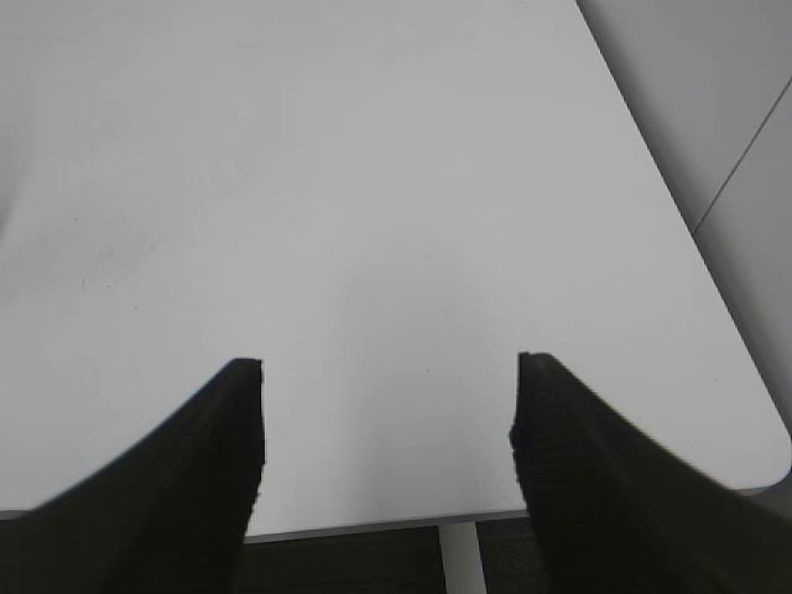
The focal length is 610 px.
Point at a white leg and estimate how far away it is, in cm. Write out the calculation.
Location: (463, 569)
Opposite edges: (443, 561), (479, 557)
Size in pixels = sqrt((479 - 443)^2 + (561 - 557)^2) = 36 px
True size: about 5.4 cm
Distance = focal length * true size / size in pixels = 610 * 5.4 / 36 = 91.5 cm
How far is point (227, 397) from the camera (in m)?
0.098
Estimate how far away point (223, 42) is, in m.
0.575
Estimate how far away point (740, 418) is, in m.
0.373
